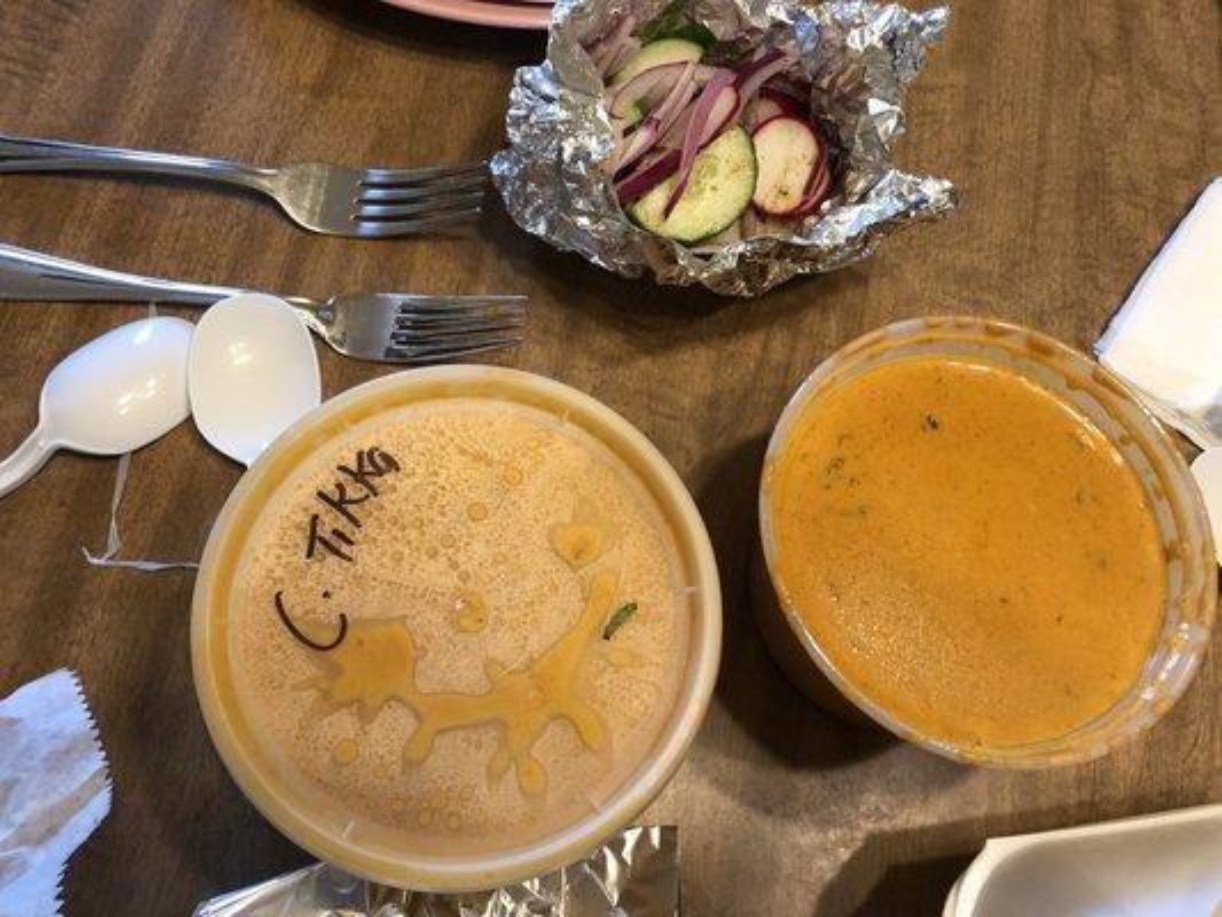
<question>Need depth of the sliced red onion near (698, 134) from the camera. Measure in millimeters. Roughly is fine. Format: JSON</question>
<answer>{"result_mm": 398}</answer>
<question>Who's farther from the camera here, the plastic takeout container near (342, 826) or the white plastic spoon near (251, 374)? Format: JSON</question>
<answer>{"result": "white plastic spoon"}</answer>
<question>Depth of the sliced cucumber near (705, 193) from the viewer? Measure in millimeters. Roughly is fine. Format: JSON</question>
<answer>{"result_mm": 396}</answer>
<question>How far into the scene is the creamy curry in container near (966, 549), counting from the camera? Measure in millimeters. Roughly is fine. Format: JSON</question>
<answer>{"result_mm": 358}</answer>
<question>Estimate how far from the lens the surface at (251, 246) is. Measure in millimeters. Roughly is fine. Format: JSON</question>
<answer>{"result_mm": 407}</answer>
<question>i need the depth for the surface at (228, 269)
Measure in millimeters. Roughly is fine. Format: JSON</question>
<answer>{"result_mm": 404}</answer>
<question>Has the surface at (131, 129) got more than 760 millimeters of space between it and the camera? Format: JSON</question>
<answer>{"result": false}</answer>
